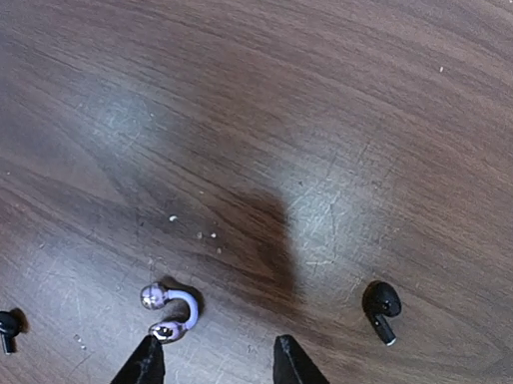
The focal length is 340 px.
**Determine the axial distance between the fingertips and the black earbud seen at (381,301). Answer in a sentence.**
The forward distance from the fingertips along the approach axis to the black earbud seen at (381,301) is 32 millimeters.

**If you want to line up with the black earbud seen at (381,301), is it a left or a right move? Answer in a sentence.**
Relative to the gripper, the black earbud seen at (381,301) is on the right.

